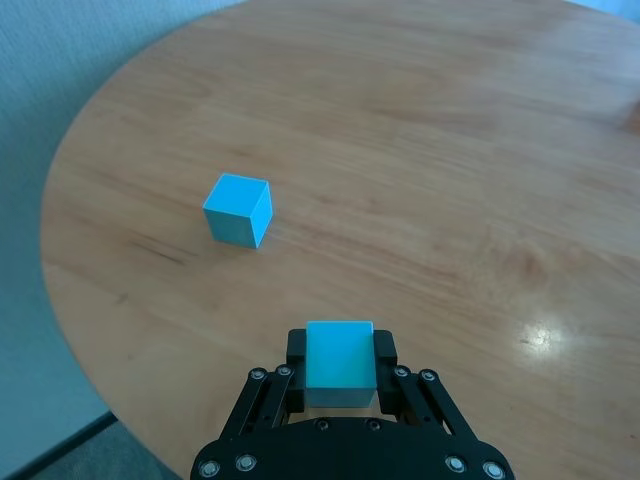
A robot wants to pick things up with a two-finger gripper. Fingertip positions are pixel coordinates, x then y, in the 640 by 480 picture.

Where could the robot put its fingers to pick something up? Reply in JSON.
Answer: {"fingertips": [[197, 196], [292, 246]]}

